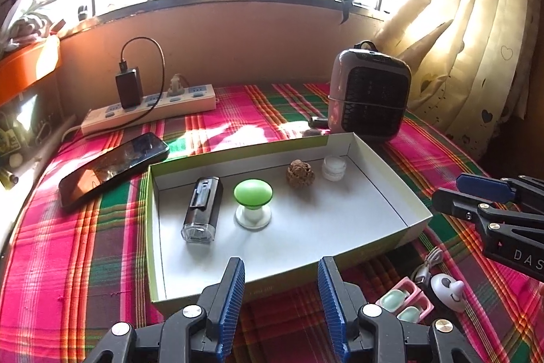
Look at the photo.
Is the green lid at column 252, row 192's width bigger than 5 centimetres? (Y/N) N
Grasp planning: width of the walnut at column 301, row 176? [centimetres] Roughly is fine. 3 centimetres or so.
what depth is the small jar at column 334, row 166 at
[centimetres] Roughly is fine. Roughly 26 centimetres from the viewpoint.
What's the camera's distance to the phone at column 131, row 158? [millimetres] Close to 268 millimetres.
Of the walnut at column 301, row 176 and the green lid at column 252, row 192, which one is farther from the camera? The walnut is farther.
